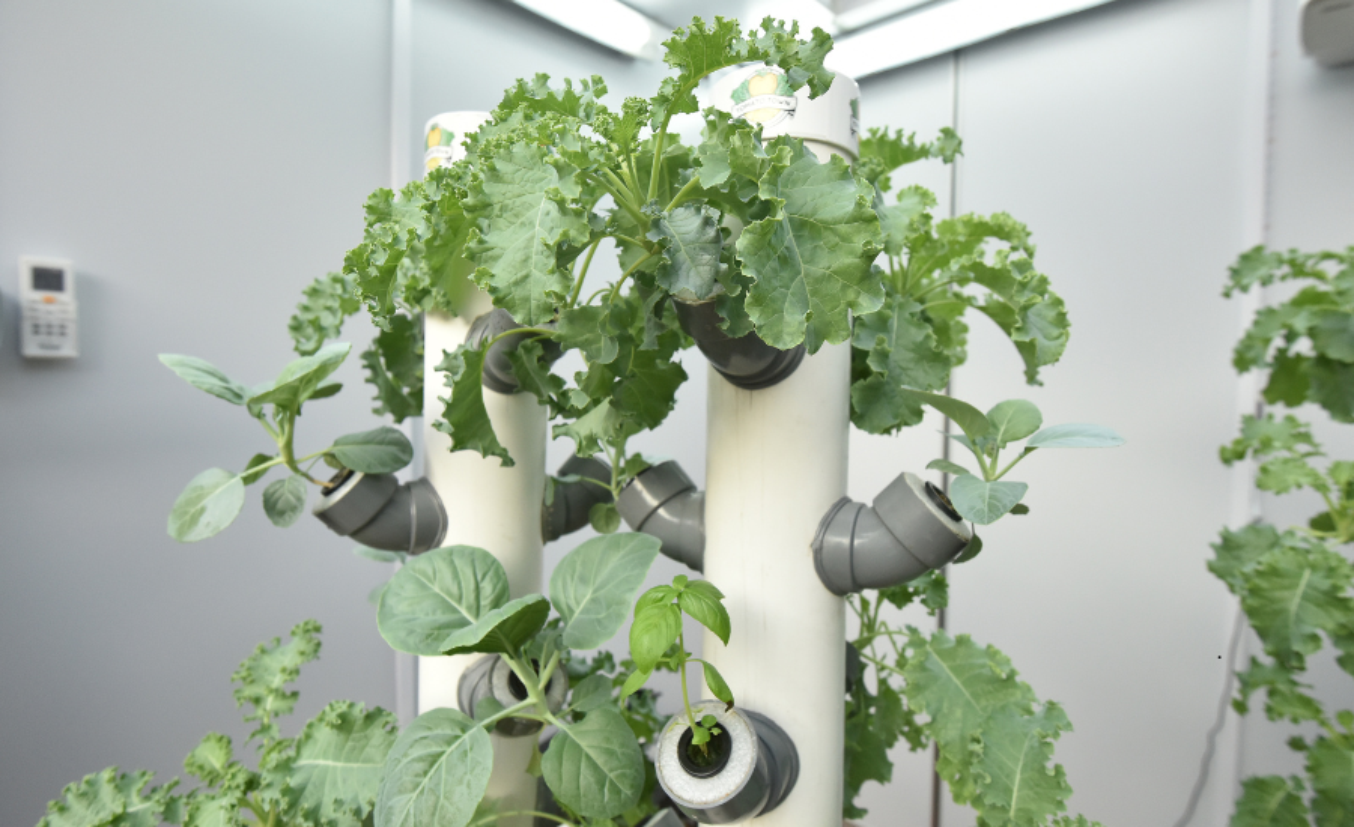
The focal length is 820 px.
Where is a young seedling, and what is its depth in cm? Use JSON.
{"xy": [673, 648], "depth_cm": 60.5}
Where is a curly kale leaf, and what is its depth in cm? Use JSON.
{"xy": [811, 251], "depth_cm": 50.9}
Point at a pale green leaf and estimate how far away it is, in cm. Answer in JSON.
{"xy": [601, 585], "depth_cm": 68.4}
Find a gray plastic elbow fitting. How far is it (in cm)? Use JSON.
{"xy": [888, 537], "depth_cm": 64.8}
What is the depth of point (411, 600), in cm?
67.8
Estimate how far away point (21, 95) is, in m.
1.003
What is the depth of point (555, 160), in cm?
51.7
